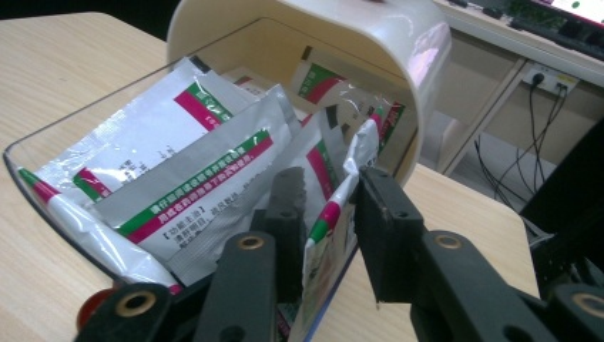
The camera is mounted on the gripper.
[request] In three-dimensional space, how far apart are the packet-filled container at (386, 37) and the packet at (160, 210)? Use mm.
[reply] 96 mm
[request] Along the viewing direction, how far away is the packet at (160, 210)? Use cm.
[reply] 9.2 cm
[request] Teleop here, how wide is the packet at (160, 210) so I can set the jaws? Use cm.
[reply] 2.3 cm
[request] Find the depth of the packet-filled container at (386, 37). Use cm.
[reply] 11.1 cm
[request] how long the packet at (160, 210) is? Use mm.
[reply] 70 mm
